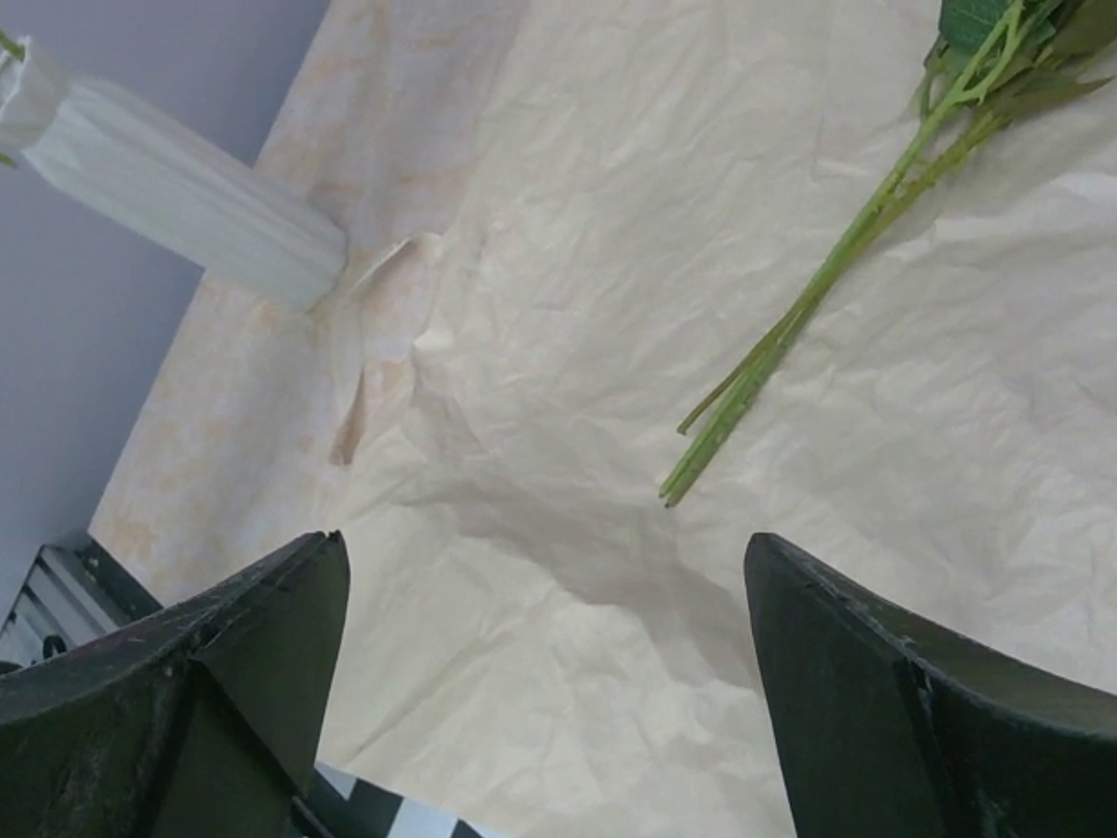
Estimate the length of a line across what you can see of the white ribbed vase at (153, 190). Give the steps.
Real size ≈ 7.6 cm
Edge pixels: (133, 229), (187, 130)
Apparent size = √((187 - 133)² + (229 - 130)²) = 113 px
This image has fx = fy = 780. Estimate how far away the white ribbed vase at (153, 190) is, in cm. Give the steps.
Distance from the camera = focal length × real size / apparent size = 780 × 7.6 / 113 = 52.5 cm
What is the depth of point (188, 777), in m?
0.085
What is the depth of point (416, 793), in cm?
38.5
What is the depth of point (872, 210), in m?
0.367
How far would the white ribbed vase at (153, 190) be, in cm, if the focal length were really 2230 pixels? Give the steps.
Distance from the camera = focal length × real size / apparent size = 2230 × 7.6 / 113 = 150.0 cm
